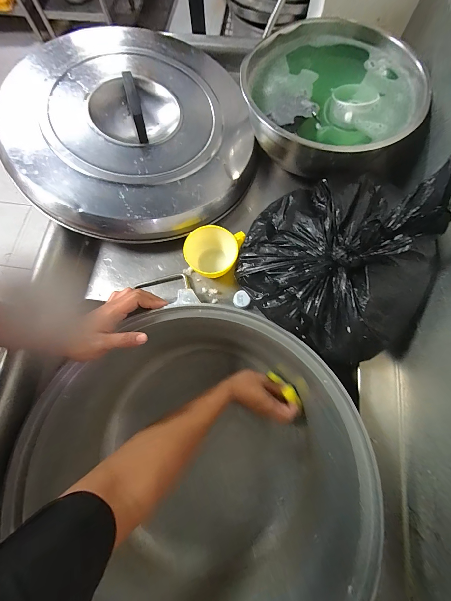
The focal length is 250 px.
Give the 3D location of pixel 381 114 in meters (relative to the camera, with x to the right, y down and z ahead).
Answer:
(0.273, -0.326, 0.440)

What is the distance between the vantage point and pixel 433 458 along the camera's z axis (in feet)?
1.065

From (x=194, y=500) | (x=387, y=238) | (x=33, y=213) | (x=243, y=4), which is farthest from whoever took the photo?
(x=33, y=213)

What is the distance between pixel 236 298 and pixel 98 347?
0.752 ft

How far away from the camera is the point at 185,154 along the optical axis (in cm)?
45.5

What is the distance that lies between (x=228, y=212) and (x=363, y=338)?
326 millimetres

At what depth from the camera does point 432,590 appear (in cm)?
29.9

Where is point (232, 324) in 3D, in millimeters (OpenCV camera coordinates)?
(13, 43, 435)

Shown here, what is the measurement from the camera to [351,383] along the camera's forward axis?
421 mm

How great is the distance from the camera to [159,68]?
0.498 meters

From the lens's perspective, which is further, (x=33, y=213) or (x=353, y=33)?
(x=33, y=213)

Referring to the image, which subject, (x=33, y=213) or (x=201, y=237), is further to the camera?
(x=33, y=213)

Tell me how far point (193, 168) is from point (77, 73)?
0.292m

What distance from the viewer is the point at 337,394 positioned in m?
0.383

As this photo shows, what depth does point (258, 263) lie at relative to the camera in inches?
15.67

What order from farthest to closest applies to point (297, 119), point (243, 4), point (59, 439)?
point (243, 4)
point (297, 119)
point (59, 439)

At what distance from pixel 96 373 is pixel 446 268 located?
1.907ft

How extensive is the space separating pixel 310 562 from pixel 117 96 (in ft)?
2.926

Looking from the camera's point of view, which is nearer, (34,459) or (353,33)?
(34,459)

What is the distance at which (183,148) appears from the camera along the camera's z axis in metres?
0.459

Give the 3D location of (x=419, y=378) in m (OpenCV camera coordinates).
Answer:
(0.282, 0.114, 0.361)

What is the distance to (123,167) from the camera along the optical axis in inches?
17.05

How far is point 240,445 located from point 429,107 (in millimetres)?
739
